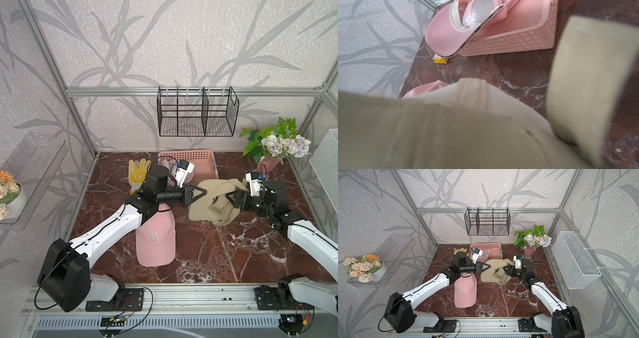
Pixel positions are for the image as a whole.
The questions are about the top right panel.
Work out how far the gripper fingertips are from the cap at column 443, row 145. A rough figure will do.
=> The cap at column 443, row 145 lies roughly 47 mm from the fingertips.
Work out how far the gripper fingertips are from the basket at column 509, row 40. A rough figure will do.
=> The basket at column 509, row 40 lies roughly 211 mm from the fingertips.
